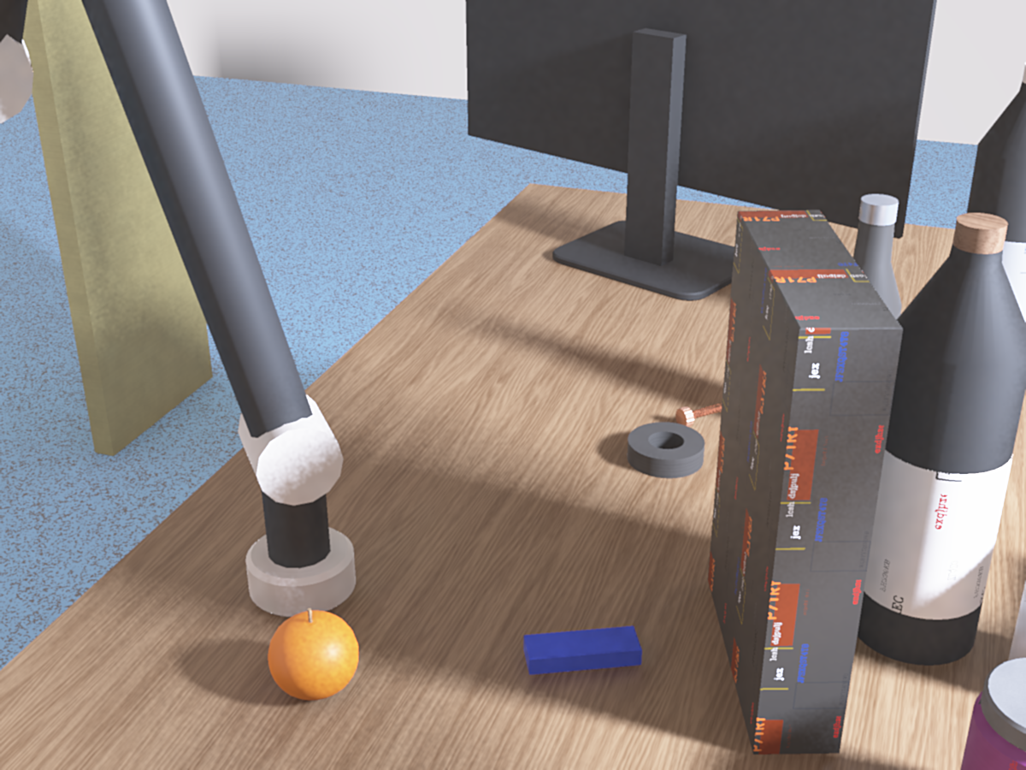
Estimate how far from the lens the bottle at [946, 453] is. Round it. Tell me briefly. Answer: 82 cm, roughly.
Point [19, 434] is how far from the camera? Round it. Tell me briefly. Answer: 304 cm, roughly.
From the camera's point of view, how much farther is the monitor at [704, 111] than the box at [798, 474]? Round it. Tell me briefly. Answer: 73 cm behind.
Estimate how far from the lens point [602, 317] is. Round it. Tell me briefly. Answer: Its depth is about 142 cm.
